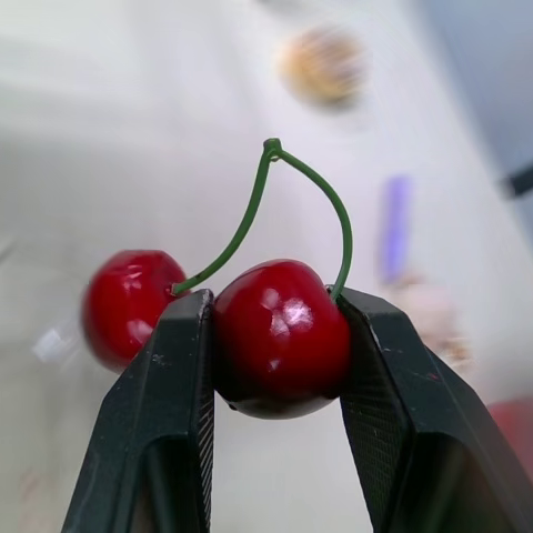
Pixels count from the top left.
In this image, the depth of the glossy red cherry at pixel (281,363) is roughly 75 mm.
Width-wise, the glossy red cherry at pixel (281,363) comes in at 24 mm.
